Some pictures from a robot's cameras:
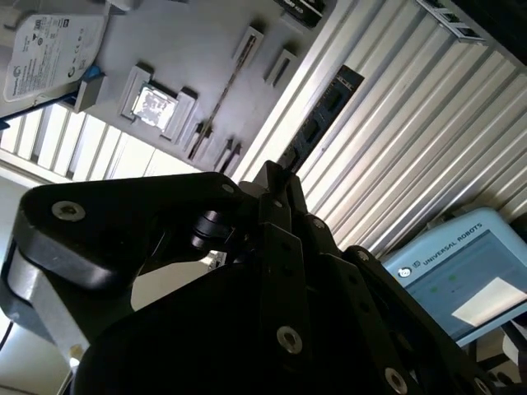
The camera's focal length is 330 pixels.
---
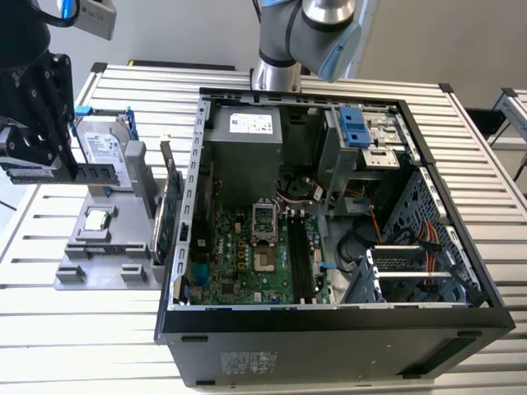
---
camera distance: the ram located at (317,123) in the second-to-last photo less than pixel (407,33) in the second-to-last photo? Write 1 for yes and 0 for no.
1

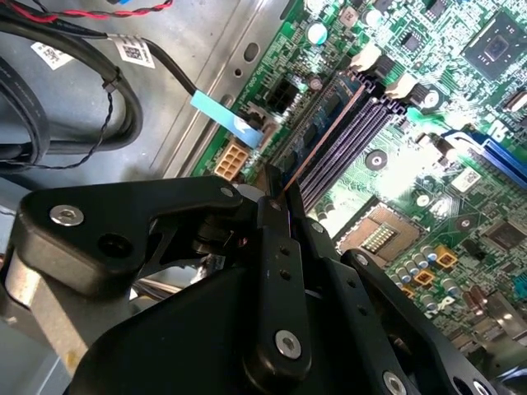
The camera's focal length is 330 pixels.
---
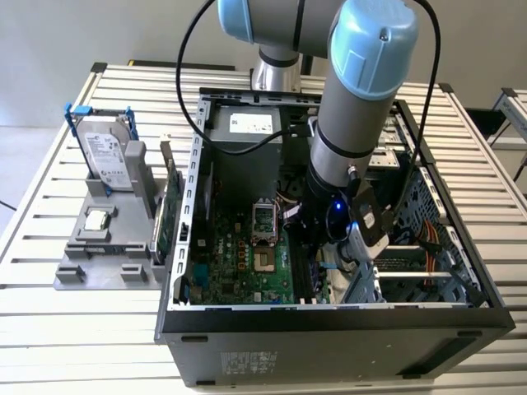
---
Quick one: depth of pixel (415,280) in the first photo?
0.410 m

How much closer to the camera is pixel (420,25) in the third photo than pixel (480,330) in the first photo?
0.320 m

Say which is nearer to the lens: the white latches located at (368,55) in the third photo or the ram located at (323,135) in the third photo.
the white latches

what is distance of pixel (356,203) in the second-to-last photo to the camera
0.192 m

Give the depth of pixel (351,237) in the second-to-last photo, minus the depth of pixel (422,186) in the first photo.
-0.185 m

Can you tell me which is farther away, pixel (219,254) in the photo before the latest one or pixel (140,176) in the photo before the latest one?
pixel (140,176) in the photo before the latest one

